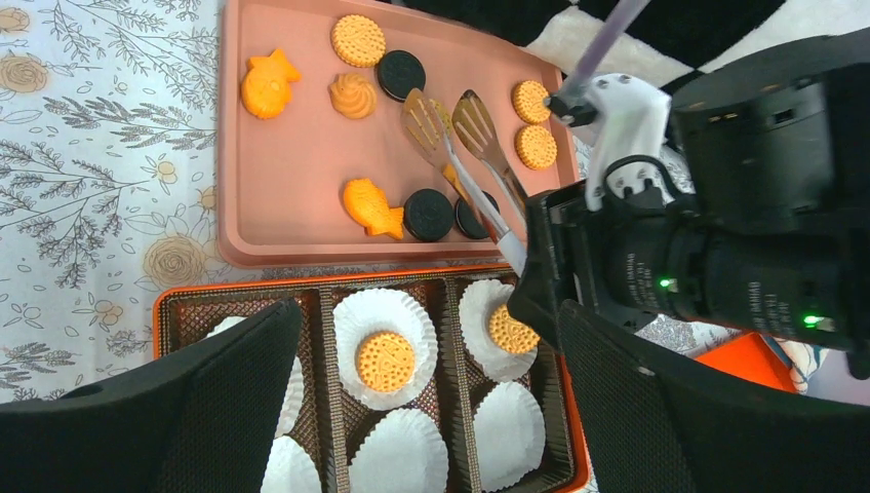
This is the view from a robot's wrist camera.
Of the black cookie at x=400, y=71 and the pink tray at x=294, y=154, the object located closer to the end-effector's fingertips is the pink tray.
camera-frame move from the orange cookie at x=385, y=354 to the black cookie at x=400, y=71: 0.9 cm right, 24.8 cm up and 3.8 cm forward
